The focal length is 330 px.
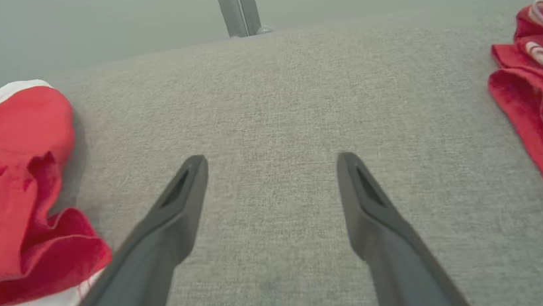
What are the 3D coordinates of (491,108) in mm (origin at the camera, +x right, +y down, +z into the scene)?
(129, -26, 192)

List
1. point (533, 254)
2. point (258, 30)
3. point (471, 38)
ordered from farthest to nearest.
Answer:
point (258, 30) → point (471, 38) → point (533, 254)

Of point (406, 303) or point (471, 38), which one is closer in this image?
point (406, 303)

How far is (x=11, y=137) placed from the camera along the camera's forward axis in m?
0.228

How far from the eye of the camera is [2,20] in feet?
2.277

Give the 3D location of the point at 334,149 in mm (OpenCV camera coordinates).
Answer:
(38, -2, 194)

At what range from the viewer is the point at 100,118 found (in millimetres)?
278

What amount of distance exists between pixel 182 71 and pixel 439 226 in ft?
0.852

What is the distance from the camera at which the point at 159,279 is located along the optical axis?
0.234 ft

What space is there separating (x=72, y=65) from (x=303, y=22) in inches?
22.15

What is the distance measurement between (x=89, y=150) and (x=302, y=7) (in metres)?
0.532

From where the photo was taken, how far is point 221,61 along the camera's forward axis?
1.050 feet

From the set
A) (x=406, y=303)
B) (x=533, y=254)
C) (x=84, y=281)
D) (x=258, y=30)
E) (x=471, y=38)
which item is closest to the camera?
(x=406, y=303)

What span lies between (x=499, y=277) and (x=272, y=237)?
95 mm

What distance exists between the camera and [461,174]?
166 mm

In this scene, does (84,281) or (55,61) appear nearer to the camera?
(84,281)

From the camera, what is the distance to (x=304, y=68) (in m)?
0.270

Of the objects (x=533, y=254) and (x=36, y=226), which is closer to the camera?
(x=533, y=254)

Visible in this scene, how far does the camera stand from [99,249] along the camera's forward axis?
0.164 metres

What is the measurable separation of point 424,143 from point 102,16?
0.722m

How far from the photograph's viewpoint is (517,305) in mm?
124

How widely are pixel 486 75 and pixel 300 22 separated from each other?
1.660 feet

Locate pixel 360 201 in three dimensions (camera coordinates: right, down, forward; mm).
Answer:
(24, 13, 88)
